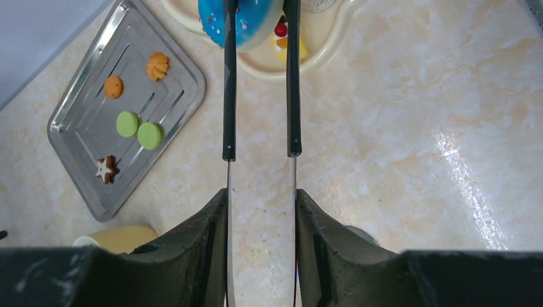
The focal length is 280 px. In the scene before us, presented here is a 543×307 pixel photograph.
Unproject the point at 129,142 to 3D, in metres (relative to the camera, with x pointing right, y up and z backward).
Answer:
(-0.250, 0.022, -0.485)

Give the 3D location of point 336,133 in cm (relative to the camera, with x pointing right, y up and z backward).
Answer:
(7.9, 2.6, -33.9)

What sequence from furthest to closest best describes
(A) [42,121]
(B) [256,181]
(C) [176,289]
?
(A) [42,121], (B) [256,181], (C) [176,289]

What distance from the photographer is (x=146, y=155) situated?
0.469 meters

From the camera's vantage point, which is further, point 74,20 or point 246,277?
point 74,20

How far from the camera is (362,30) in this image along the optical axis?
323 mm

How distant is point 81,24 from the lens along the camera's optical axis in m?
0.538

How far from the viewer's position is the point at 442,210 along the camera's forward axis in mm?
295

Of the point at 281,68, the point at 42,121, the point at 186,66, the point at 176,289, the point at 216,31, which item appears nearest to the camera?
the point at 176,289

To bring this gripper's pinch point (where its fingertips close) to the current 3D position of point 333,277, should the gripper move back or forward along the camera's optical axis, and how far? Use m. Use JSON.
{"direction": "back", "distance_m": 0.087}

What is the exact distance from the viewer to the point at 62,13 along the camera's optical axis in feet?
1.701

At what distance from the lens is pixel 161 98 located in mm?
451

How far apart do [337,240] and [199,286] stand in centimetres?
4.1

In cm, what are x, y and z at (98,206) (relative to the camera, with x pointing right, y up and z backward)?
(-32.7, -9.6, -51.9)

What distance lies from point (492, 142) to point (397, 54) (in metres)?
0.133

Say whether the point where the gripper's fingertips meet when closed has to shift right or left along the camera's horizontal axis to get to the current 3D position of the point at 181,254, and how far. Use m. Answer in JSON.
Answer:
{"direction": "left", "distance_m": 0.017}

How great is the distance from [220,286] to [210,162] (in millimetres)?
323

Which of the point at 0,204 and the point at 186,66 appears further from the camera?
the point at 0,204

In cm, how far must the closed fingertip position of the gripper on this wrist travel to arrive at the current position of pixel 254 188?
24.0

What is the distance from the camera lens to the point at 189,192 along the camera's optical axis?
17.07 inches

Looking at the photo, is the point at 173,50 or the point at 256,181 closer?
the point at 256,181

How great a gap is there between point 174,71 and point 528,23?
0.437 m

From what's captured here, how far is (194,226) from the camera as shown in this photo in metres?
0.093

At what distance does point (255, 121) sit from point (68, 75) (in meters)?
0.439

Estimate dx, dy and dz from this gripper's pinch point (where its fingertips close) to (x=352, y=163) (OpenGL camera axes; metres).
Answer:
(0.101, 0.011, -0.183)

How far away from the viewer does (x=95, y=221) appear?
53.0cm

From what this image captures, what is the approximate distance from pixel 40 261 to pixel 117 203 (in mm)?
525
